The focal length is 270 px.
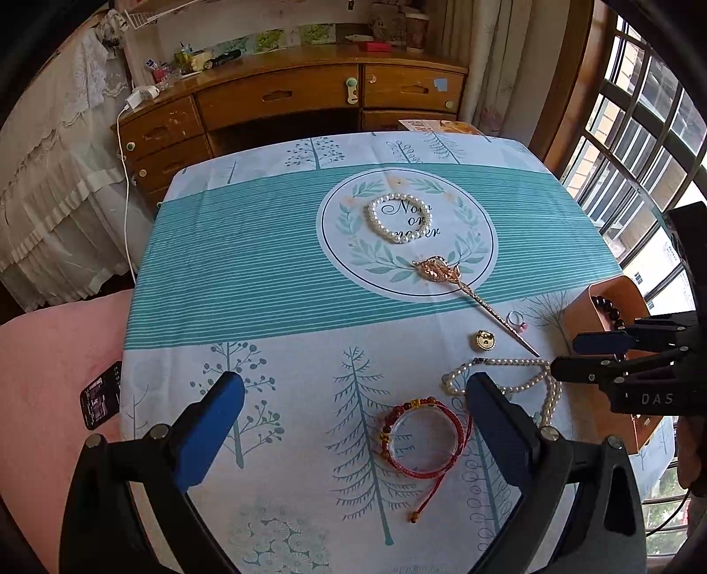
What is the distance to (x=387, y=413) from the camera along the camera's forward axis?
0.624ft

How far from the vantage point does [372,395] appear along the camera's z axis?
197 millimetres

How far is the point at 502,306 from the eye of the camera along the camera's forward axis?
0.765 ft

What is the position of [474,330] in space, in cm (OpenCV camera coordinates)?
(10.8, 2.7, 22.2)

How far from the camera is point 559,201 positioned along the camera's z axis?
323 mm

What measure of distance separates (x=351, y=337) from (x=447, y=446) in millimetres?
117

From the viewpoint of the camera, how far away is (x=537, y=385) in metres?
0.193

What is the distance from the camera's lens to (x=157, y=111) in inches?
20.43

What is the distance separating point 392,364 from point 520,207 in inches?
11.16

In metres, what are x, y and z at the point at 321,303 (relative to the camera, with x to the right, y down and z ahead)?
(-0.026, 0.003, 0.236)

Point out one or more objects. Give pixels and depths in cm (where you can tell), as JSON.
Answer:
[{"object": "pink cushion", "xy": [53, 375]}, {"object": "barred window", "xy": [641, 133]}, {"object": "wooden desk", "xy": [283, 102], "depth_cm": 63.6}, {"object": "red cord bracelet", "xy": [420, 437]}]

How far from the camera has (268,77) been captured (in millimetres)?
554

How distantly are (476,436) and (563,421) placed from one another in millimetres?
96

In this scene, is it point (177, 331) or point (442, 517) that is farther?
point (177, 331)

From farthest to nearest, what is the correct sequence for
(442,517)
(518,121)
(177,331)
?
(518,121) > (177,331) > (442,517)

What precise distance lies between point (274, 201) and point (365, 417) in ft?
0.849

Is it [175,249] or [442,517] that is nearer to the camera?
[442,517]

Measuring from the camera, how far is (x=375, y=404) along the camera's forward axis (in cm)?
19.4
